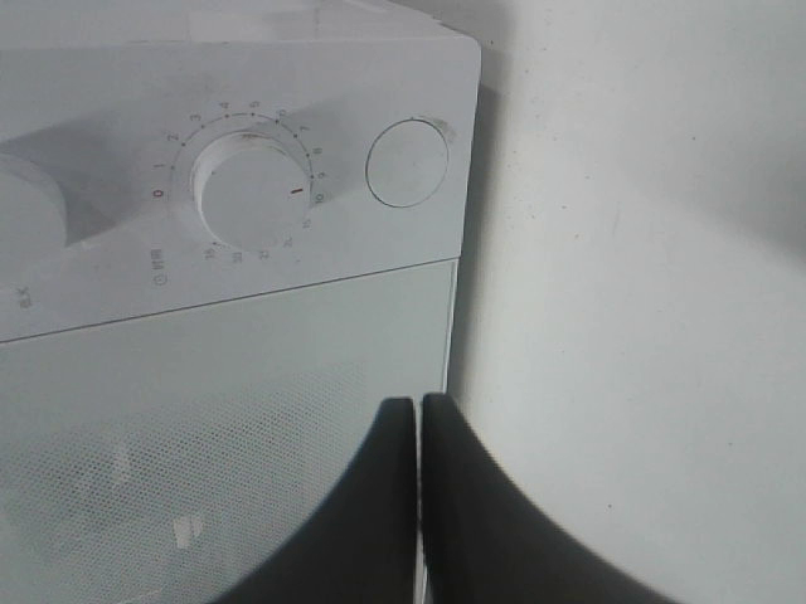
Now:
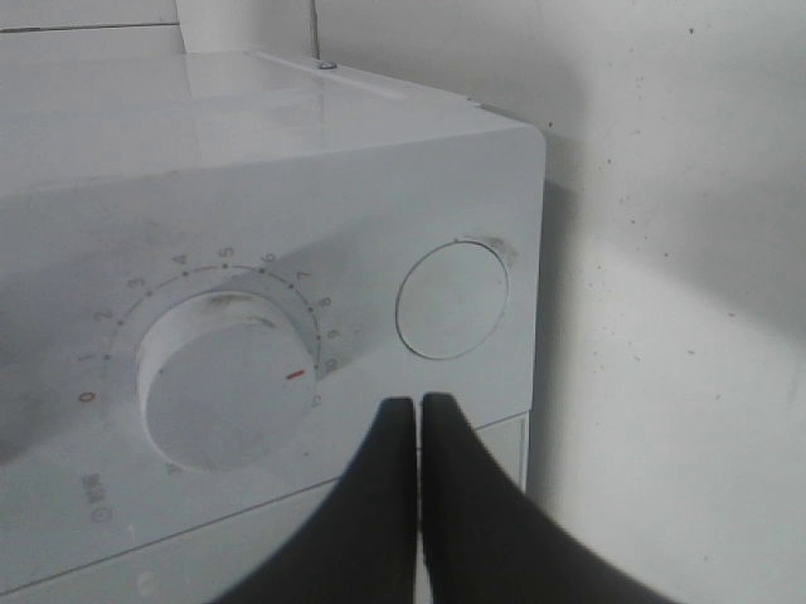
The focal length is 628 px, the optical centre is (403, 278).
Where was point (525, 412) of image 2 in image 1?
[456, 257]
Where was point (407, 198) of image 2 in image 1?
[379, 82]
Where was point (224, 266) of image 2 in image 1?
[252, 114]
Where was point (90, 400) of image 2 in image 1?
[160, 196]
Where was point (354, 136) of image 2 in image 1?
[346, 35]
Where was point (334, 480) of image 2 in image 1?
[316, 284]
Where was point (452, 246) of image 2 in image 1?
[410, 122]
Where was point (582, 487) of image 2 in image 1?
[492, 314]
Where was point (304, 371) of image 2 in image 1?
[303, 190]
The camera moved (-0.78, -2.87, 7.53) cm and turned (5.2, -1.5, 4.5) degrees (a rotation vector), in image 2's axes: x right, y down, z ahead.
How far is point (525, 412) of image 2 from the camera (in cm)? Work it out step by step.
Match in image 1: (456, 257)
Lens distortion: small
Without the rotation = (456, 257) rotated by (-5.2, 1.5, -4.5) degrees = (473, 309)
Shift in y = 309 - 412 = -103 px
Pixels from centre = 309 - 278 = 31 px
Depth = (focal length × move down - pixels from centre × move ahead) / shift = (628 × (-2.87) - 31 × 7.53) / (-103) = (-1802.36 - 233.43) / (-103) = -2035.79 / (-103) = 19.8 cm
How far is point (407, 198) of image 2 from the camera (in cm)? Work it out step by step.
Match in image 1: (379, 82)
Lens distortion: small
Without the rotation = (379, 82) rotated by (-5.2, 1.5, -4.5) degrees = (383, 145)
Shift in y = 145 - 198 = -53 px
Pixels from centre = 145 - 278 = -133 px
Depth = (focal length × move down - pixels from centre × move ahead) / shift = (628 × (-2.87) - (-133) × 7.53) / (-53) = (-1802.36 - (-1001.49)) / (-53) = -800.87 / (-53) = 15.1 cm
